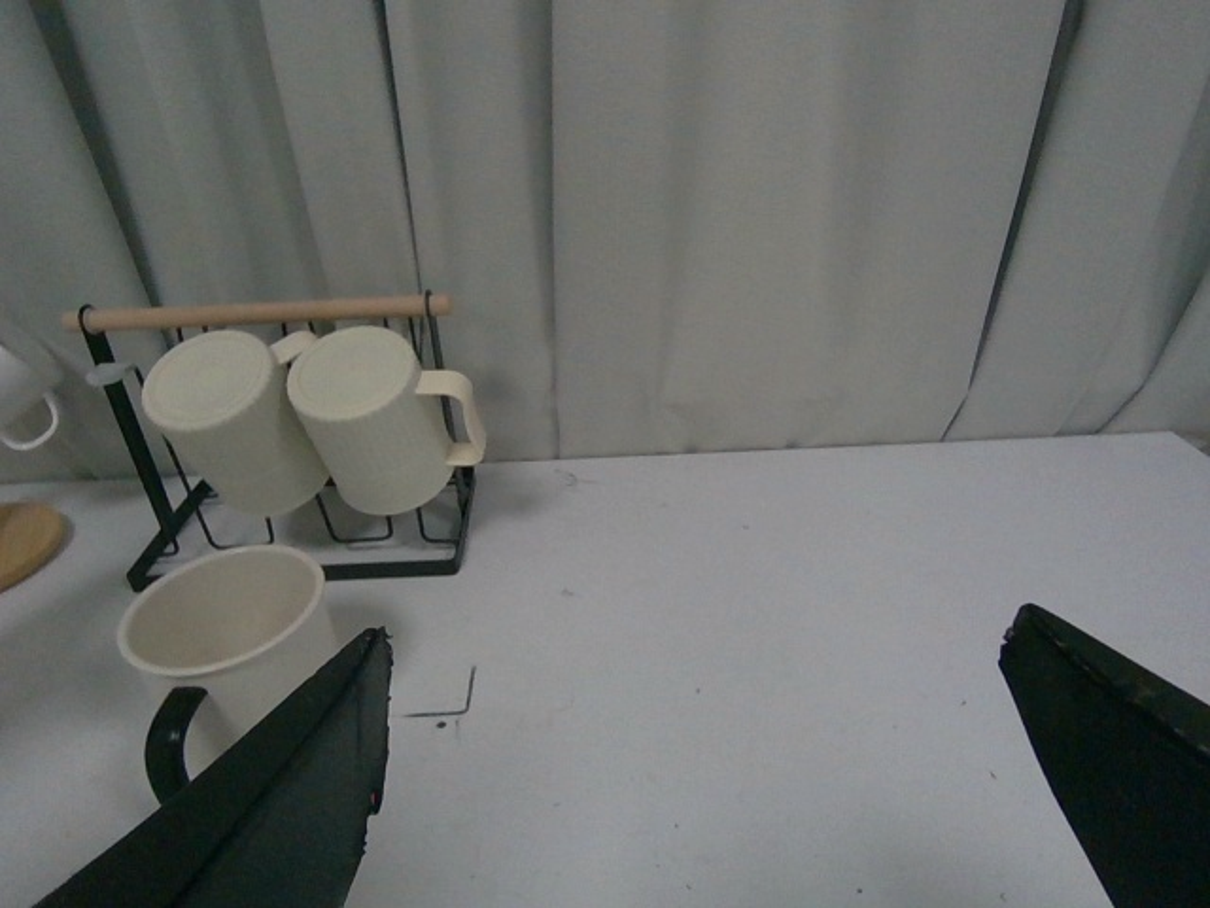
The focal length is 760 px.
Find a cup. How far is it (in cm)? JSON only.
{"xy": [363, 398], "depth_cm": 42.6}
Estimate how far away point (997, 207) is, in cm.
52.5
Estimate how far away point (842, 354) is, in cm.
60.2
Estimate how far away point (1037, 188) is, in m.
0.519
